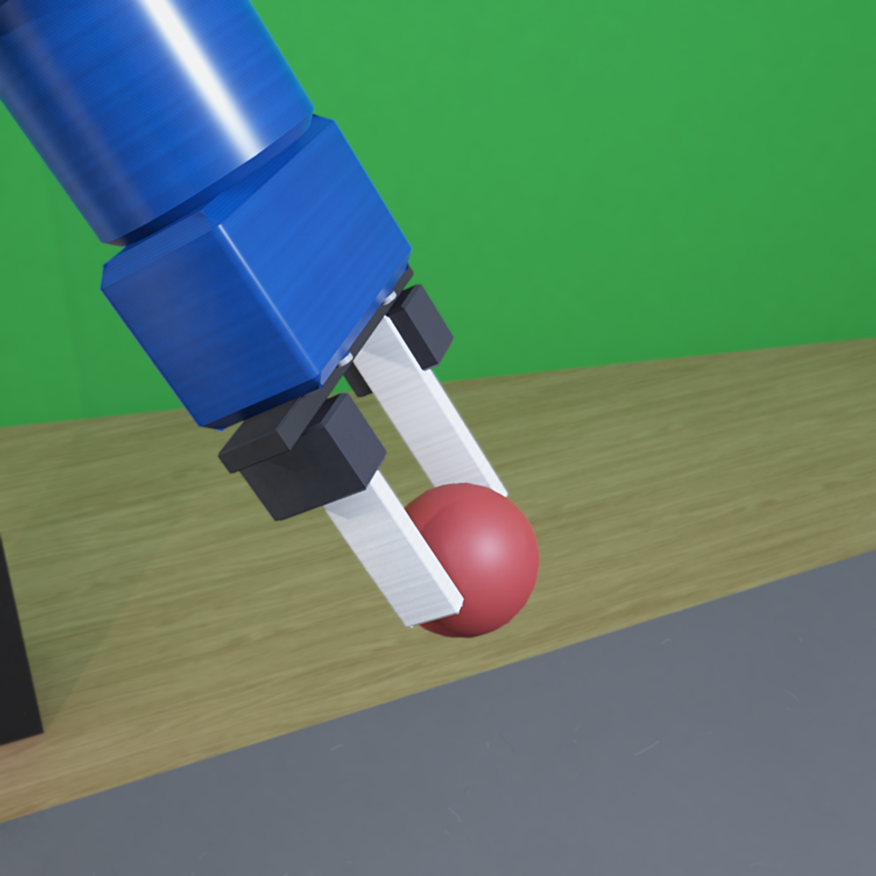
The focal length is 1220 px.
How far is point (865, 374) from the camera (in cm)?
301.8
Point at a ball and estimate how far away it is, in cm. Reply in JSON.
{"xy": [477, 554], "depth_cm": 31.7}
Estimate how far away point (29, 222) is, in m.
2.608
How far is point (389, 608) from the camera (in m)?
2.205
